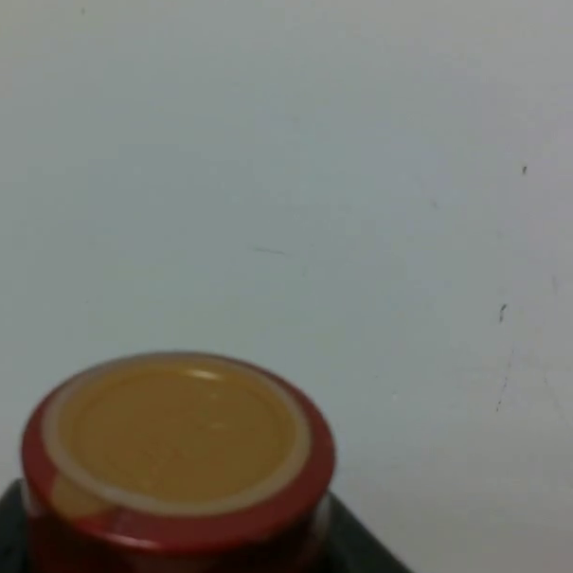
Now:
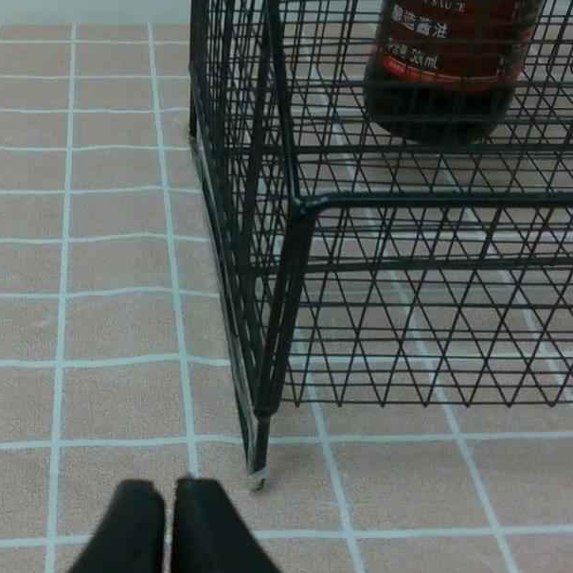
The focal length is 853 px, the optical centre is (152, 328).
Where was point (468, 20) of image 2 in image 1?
out of view
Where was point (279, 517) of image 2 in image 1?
out of view
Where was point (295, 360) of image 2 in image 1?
out of view
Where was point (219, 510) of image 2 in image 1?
on the gripper
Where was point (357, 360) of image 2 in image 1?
out of view
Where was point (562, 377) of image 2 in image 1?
out of view
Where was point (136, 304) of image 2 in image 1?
out of view
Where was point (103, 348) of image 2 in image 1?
out of view
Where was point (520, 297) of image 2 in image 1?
out of view
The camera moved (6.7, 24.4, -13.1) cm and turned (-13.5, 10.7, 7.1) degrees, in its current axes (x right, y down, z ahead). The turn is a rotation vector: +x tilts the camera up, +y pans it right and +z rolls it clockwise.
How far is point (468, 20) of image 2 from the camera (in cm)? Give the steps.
In image 1: out of view, so can't triangulate
Depth by eye ≈ 33.8 cm
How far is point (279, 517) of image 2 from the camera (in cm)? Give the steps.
In image 1: out of view, so can't triangulate
Depth by eye ≈ 28.8 cm
